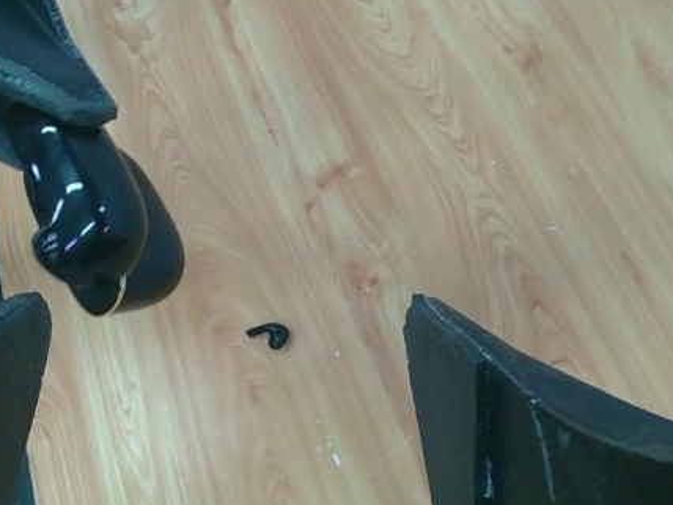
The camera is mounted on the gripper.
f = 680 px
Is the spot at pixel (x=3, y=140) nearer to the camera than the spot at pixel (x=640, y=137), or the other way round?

spot at pixel (x=3, y=140)

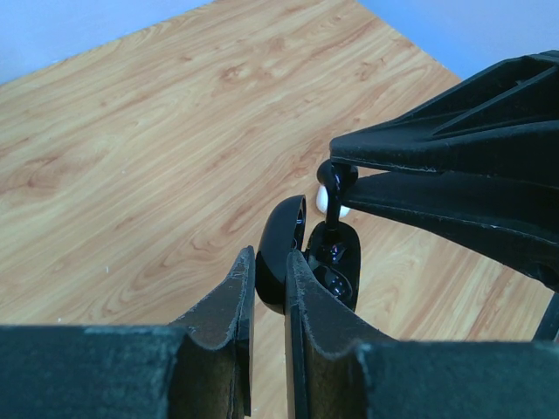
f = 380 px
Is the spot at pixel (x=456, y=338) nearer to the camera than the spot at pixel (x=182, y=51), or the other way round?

spot at pixel (x=456, y=338)

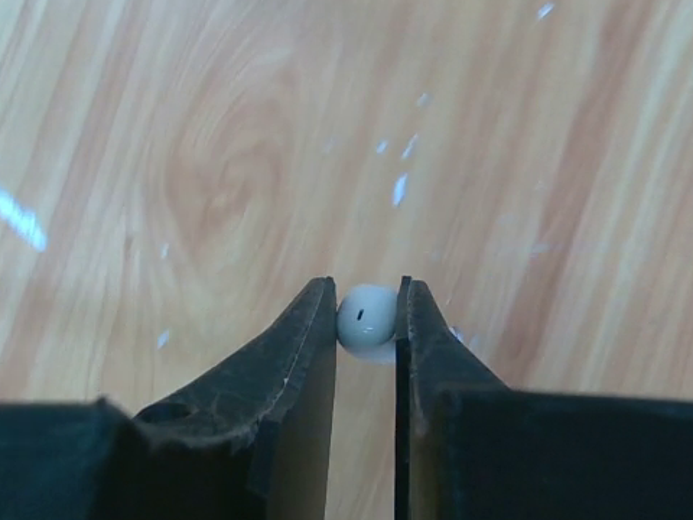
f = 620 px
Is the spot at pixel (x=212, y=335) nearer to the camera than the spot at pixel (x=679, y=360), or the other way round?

spot at pixel (x=212, y=335)

